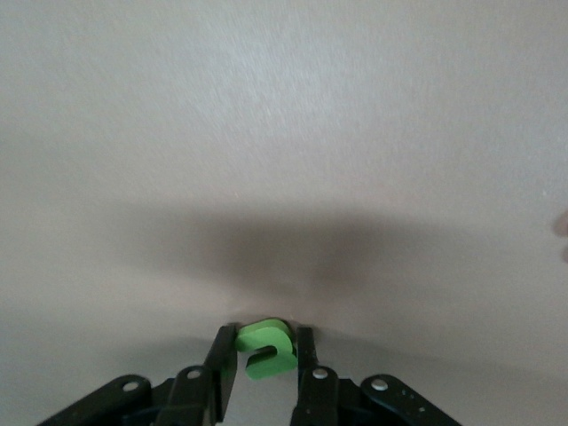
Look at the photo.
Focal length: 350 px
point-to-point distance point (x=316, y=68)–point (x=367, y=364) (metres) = 0.14
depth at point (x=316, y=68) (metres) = 0.14
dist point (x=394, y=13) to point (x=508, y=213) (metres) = 0.10
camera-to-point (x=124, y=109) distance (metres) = 0.15
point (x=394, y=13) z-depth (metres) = 0.14
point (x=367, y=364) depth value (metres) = 0.16
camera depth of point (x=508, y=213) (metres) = 0.15
